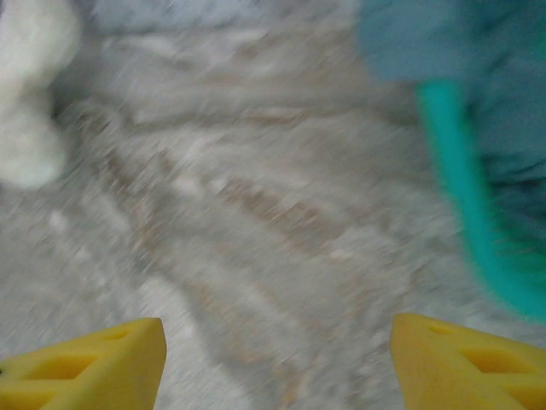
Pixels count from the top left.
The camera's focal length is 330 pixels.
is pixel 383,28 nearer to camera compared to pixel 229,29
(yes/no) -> yes
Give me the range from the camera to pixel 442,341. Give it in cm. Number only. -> 7.3
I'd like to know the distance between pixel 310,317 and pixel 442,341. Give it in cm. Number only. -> 19.9
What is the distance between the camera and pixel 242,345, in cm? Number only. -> 26.8
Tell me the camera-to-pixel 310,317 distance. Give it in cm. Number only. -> 26.3
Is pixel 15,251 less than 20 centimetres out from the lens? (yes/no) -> no
